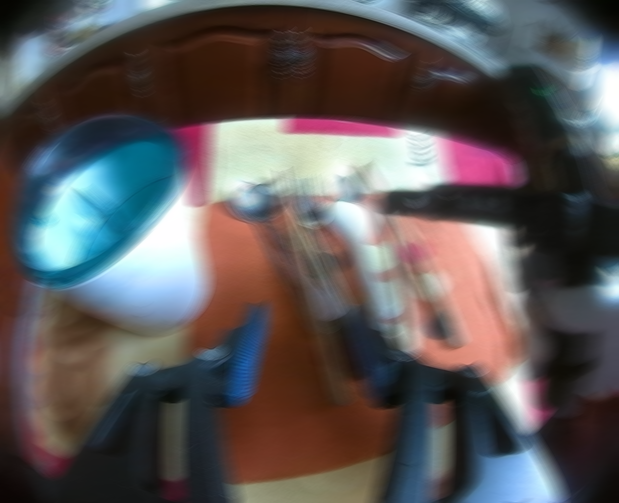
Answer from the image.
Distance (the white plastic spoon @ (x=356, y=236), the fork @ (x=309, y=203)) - 6.2 cm
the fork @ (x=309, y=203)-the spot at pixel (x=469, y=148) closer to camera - the fork @ (x=309, y=203)
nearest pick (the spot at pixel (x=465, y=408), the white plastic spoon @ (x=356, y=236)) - the spot at pixel (x=465, y=408)
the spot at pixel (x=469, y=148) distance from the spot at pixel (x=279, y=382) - 44.6 cm
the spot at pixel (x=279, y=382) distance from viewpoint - 15.3 cm
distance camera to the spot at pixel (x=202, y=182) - 24.4 cm
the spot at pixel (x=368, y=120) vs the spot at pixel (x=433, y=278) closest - the spot at pixel (x=433, y=278)
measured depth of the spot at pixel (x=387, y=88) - 56.6 cm
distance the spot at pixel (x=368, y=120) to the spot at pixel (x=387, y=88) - 13.0 cm
